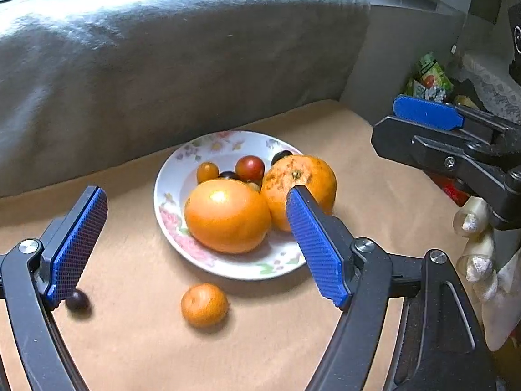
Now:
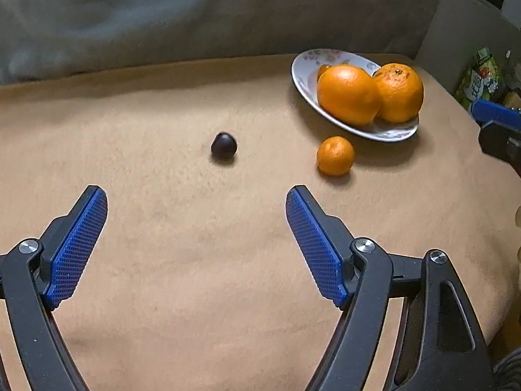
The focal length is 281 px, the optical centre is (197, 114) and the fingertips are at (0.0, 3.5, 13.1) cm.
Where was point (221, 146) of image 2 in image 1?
[72, 305]
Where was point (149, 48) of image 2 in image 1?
out of view
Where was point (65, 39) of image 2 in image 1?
out of view
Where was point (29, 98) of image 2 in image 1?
out of view
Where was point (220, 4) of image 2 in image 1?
[51, 129]
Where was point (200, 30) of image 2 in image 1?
[38, 160]
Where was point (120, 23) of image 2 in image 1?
out of view
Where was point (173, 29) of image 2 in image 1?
[8, 168]
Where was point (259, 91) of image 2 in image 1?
[121, 213]
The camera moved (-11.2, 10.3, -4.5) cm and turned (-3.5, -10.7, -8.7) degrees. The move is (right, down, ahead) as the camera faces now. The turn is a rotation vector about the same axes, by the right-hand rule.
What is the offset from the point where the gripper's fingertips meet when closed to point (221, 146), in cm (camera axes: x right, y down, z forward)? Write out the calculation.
In image 1: (72, 305)
Lens distortion: too large to triangulate
Depth: about 24.6 cm
Right of the camera = (x - centre x) * depth / focal length = (221 - 197) * 24.6 / 281 = 2.1 cm
Down from the camera = (y - centre y) * depth / focal length = (146 - 114) * 24.6 / 281 = 2.8 cm
From the fingertips = (right, down, depth) - fingertips = (2.1, 2.8, 24.6) - (0.0, 3.5, 13.1) = (2.1, -0.7, 11.5) cm
Between the fingers? no
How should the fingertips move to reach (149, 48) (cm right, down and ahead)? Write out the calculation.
In image 1: out of view, so can't triangulate
Depth: about 30.5 cm
Right of the camera: about -5.4 cm
Down from the camera: about -7.4 cm
From the fingertips = (right, down, depth) - fingertips = (-5.4, -7.4, 30.5) - (0.0, 3.5, 13.1) = (-5.4, -10.9, 17.4) cm
Between the fingers? no
